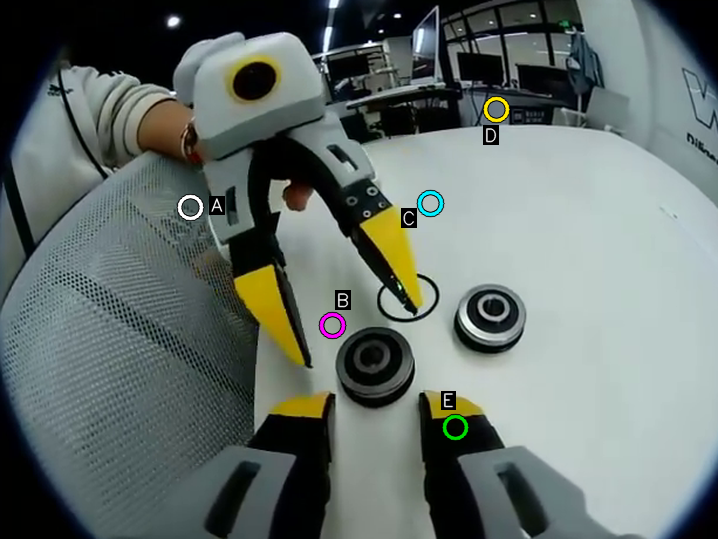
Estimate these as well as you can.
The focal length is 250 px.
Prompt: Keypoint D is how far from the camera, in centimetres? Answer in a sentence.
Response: That's 149.3 cm.

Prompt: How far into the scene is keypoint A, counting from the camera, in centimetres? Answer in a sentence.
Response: Its depth is about 21.3 cm.

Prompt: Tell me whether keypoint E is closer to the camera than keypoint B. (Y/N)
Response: Y

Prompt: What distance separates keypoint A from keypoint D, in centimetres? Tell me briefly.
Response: Looks like 220.2 cm.

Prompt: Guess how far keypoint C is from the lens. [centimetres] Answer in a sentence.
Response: I'd say 26.0 cm.

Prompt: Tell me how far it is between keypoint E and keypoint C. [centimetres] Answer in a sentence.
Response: The distance is about 23.6 cm.

